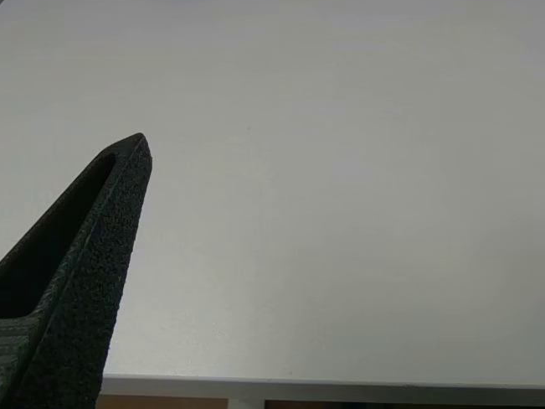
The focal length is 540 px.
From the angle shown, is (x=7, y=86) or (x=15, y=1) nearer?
(x=7, y=86)

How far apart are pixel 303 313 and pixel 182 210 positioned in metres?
0.086

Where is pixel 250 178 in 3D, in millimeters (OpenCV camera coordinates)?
(-11, -14, 293)

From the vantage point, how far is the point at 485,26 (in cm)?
37.0

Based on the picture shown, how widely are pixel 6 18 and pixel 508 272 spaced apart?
0.407 m

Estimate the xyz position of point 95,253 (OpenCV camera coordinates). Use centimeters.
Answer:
(-2.9, 0.8, 9.4)

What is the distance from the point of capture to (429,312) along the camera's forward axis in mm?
232

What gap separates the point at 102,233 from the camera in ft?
0.319

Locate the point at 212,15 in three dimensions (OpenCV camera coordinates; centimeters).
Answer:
(-4.5, -14.4, 40.9)

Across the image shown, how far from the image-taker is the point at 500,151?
287mm

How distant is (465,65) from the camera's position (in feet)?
1.115

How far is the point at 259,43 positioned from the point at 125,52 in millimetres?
94

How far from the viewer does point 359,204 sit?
0.897 ft

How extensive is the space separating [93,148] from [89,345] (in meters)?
0.246

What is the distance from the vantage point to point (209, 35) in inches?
15.38

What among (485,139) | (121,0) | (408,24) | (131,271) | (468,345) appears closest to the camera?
(468,345)

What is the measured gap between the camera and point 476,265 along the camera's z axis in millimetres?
243

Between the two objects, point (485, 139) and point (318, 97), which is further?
point (318, 97)

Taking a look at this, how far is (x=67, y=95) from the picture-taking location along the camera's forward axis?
14.02 inches

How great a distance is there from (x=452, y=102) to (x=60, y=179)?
23.0 centimetres

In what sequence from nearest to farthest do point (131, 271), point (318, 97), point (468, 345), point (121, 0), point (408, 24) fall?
point (468, 345), point (131, 271), point (318, 97), point (408, 24), point (121, 0)

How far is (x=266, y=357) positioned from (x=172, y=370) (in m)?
0.038
